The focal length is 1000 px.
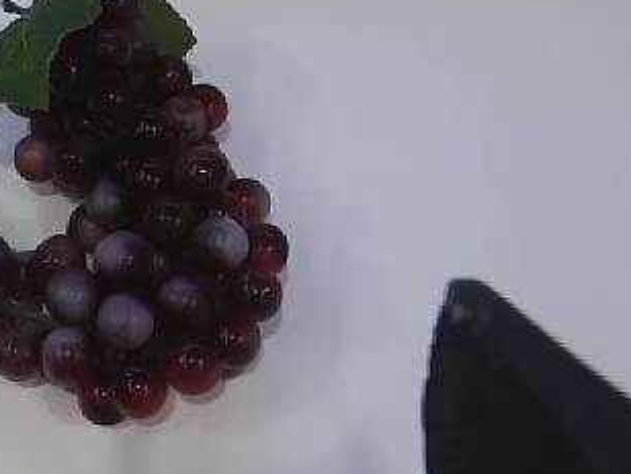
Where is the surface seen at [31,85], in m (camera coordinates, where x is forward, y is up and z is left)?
(0.320, 0.049, 0.093)

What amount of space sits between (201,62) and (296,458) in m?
0.173

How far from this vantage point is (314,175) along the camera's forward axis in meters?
0.407

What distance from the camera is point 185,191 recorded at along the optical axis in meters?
0.333

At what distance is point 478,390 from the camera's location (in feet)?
0.357

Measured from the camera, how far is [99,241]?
0.351 meters

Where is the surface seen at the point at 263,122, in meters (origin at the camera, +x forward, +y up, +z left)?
(0.418, 0.047, 0.021)

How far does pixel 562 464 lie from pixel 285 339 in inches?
11.06

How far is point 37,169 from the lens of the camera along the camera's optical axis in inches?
14.32

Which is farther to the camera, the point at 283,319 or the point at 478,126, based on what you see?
the point at 478,126

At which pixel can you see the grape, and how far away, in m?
(119, 214), 0.344 m

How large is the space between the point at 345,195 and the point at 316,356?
69 millimetres

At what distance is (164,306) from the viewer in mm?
322

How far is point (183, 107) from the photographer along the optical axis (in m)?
0.360

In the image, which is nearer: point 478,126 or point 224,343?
point 224,343

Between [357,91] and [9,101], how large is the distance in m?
0.160

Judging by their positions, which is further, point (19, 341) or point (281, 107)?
point (281, 107)

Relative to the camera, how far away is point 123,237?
32.4 cm
